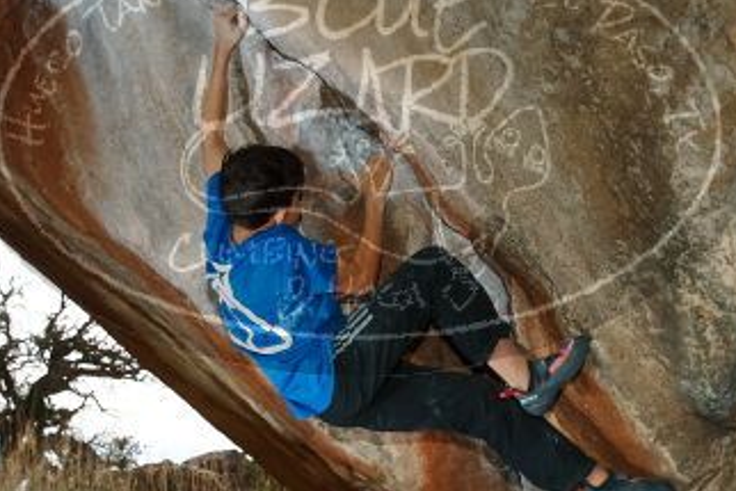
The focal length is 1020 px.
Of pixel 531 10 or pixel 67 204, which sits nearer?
pixel 531 10

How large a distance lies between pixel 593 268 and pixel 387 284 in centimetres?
63

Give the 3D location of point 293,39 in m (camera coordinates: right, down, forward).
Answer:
(-0.22, -0.59, 3.10)

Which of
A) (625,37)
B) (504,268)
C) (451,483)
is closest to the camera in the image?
(625,37)

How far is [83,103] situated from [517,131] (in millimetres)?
1586

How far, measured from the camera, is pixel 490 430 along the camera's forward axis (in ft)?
10.8

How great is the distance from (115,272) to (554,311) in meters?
1.83

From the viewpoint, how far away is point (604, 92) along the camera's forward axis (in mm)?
2773

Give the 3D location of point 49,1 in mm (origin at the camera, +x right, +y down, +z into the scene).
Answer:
(-1081, -817, 3592)

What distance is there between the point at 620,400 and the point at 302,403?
3.37 ft

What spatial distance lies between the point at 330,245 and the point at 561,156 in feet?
2.68

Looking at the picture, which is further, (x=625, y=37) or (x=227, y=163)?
(x=227, y=163)

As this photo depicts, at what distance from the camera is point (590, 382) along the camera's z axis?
319 cm

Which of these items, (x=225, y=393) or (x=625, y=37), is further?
(x=225, y=393)

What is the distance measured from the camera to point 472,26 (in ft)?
9.24

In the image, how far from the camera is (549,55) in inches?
110

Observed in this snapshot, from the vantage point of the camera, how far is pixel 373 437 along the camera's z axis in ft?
12.3

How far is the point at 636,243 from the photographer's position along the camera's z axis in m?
2.92

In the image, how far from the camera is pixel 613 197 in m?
2.88

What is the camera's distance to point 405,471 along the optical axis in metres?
3.77

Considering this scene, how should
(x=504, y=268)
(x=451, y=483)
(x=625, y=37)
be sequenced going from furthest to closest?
(x=451, y=483)
(x=504, y=268)
(x=625, y=37)

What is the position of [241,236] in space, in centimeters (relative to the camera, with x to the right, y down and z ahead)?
(-40, -2, 326)

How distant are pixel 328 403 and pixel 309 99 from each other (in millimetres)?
985
